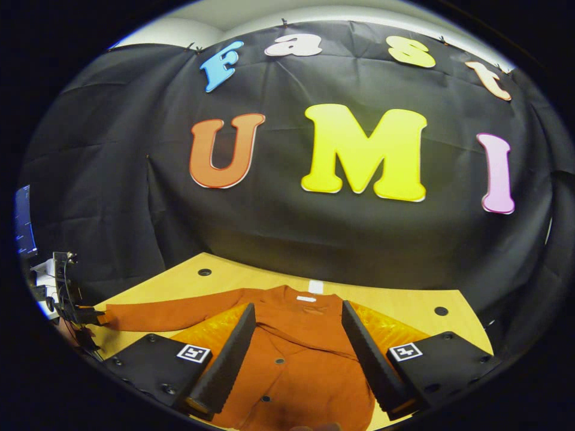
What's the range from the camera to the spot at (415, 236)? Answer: 46.6cm
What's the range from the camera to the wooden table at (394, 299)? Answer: 48.8cm
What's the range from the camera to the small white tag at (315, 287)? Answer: 59.3cm
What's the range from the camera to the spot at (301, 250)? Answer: 60.2cm
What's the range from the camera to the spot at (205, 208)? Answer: 65.9cm
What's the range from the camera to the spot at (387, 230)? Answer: 49.1cm
